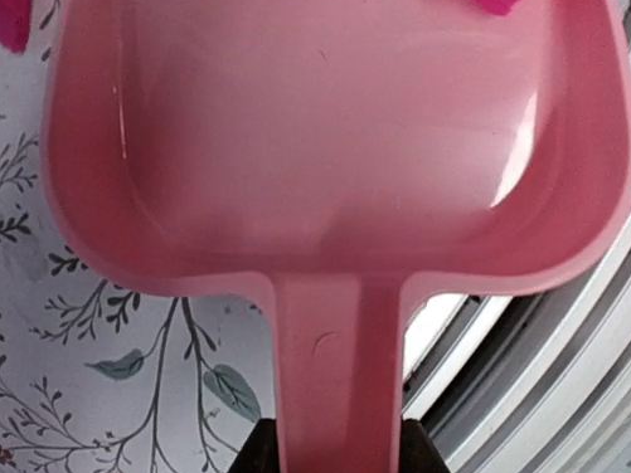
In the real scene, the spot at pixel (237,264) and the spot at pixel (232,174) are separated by 2.3 centimetres, point to point.
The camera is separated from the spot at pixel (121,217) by 10.3 centimetres.
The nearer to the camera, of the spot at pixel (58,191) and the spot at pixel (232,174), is the spot at pixel (58,191).
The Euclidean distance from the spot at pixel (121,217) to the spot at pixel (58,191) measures 2.1 centimetres.
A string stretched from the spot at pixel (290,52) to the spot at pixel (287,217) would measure 4.3 centimetres.
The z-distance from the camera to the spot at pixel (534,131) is 10.3 centimetres.
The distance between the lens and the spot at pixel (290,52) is 10.5 centimetres.
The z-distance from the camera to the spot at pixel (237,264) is 10.6 centimetres.
